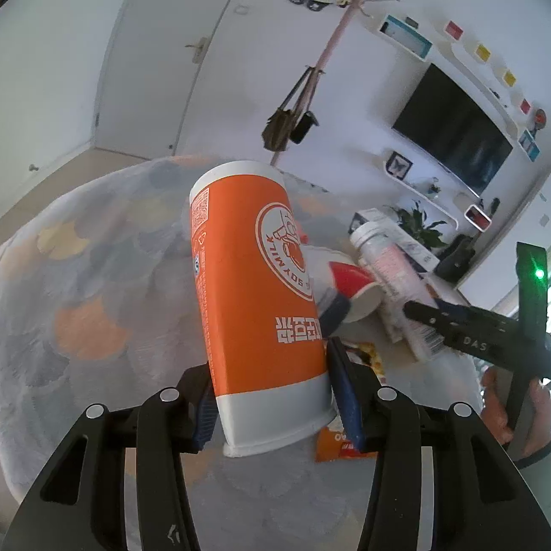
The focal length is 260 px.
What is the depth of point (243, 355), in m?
0.087
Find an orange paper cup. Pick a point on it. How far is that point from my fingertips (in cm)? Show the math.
Where the fingertips would meet: pixel (280, 348), depth ≈ 13.1 cm
Orange paper cup: pixel (255, 297), depth ≈ 9.6 cm
Ahead = object depth − fingertip depth = 9.6 − 13.1 = -3.5 cm
Right of the fingertips ≈ -0.9 cm
Down from the fingertips ≈ -2.9 cm
Distance = √(ahead² + right² + down²) = √((-3.5)² + (-0.9)² + (-2.9)²) = 4.6 cm
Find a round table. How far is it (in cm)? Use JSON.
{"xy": [81, 297], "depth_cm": 15.1}
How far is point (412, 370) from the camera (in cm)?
25.0
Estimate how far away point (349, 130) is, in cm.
152.9
